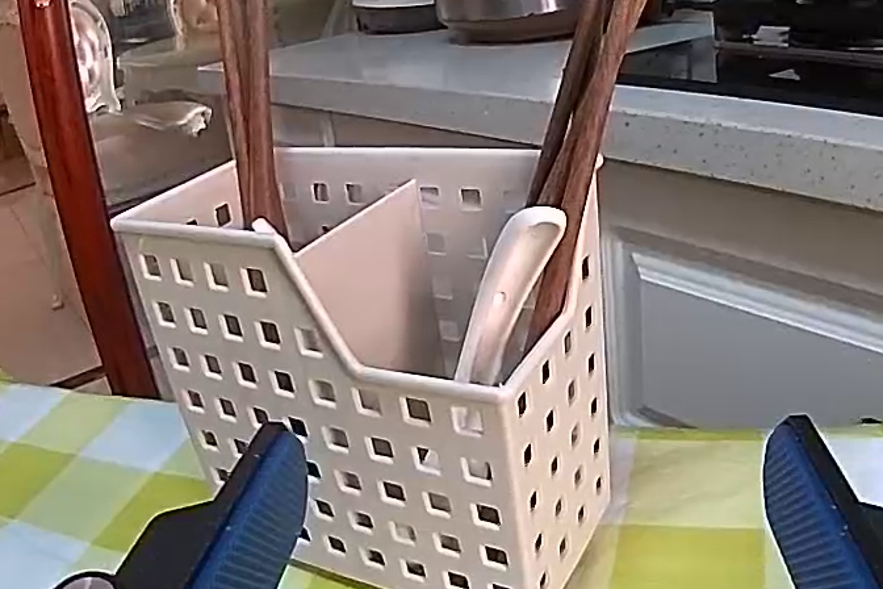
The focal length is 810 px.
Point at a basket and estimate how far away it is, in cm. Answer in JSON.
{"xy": [448, 494], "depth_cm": 23.6}
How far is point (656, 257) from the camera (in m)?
0.636
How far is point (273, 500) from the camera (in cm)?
10.4
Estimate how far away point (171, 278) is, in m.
0.251
